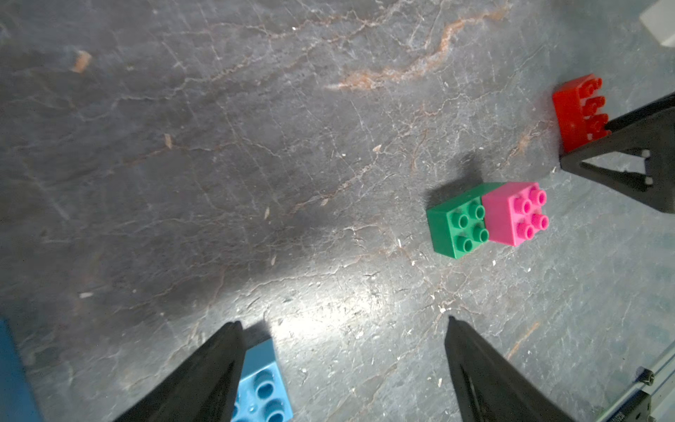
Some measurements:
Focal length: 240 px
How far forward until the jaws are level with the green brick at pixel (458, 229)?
approx. 7.0 cm
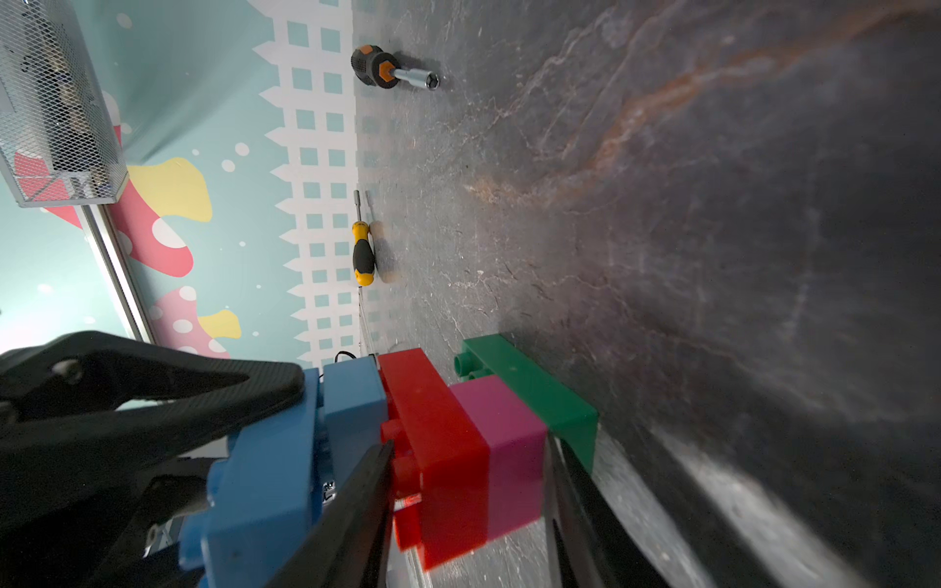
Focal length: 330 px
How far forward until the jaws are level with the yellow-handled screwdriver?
approx. 40.1 cm
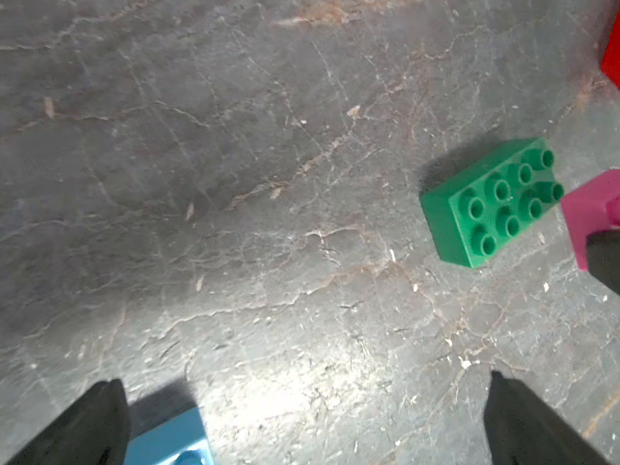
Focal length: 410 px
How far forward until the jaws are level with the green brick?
approx. 8.7 cm
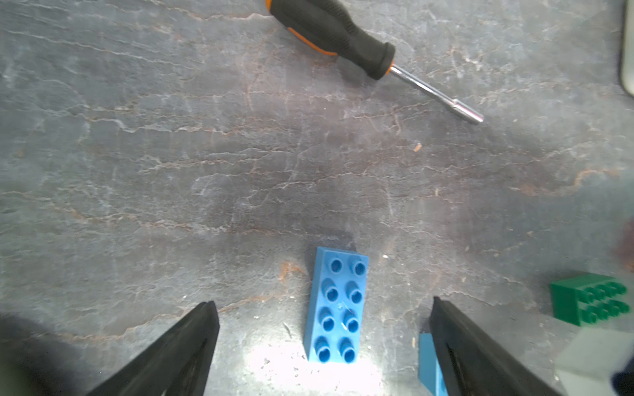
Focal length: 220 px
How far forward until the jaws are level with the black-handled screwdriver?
approx. 11.1 cm
